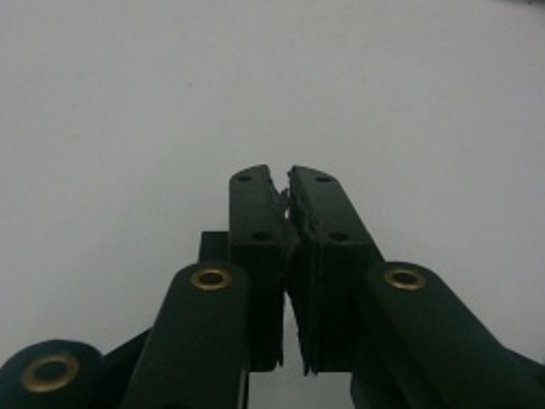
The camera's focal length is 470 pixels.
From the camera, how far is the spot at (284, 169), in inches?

6

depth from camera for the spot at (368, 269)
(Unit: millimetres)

79

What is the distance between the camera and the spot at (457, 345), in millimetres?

61

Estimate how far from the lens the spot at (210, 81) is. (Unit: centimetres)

17

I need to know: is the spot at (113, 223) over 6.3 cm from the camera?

yes

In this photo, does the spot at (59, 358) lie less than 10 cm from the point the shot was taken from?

yes

